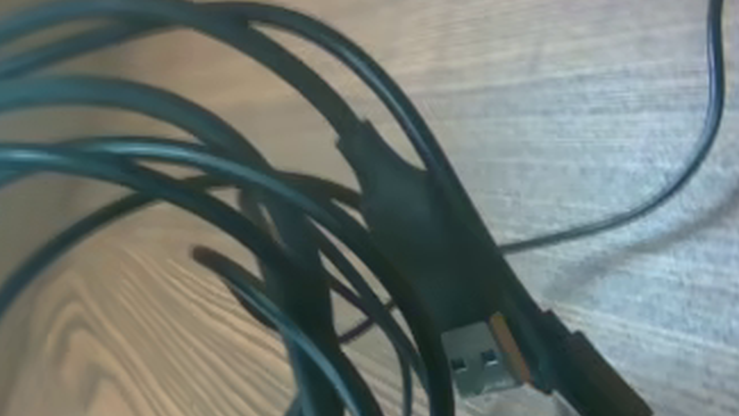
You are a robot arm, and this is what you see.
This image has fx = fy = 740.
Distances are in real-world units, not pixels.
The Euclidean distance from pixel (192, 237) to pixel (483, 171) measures 27.9 cm.
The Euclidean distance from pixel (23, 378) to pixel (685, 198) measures 79.7 cm.
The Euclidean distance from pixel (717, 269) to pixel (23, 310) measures 84.6 cm.
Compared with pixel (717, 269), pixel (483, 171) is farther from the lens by 8.5 cm.
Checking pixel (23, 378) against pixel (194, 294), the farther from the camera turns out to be pixel (23, 378).
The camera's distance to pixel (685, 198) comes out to 22.9 cm.
